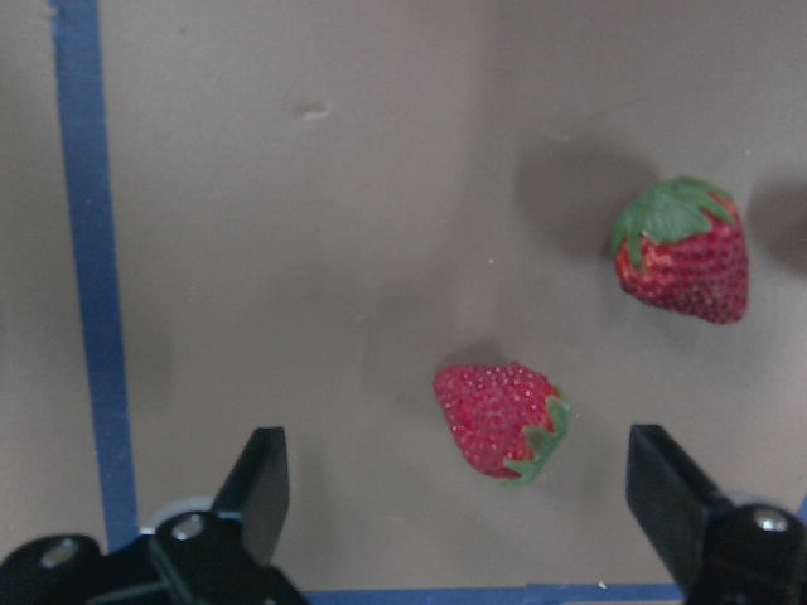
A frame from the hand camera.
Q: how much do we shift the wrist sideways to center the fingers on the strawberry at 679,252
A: right 1.9 in
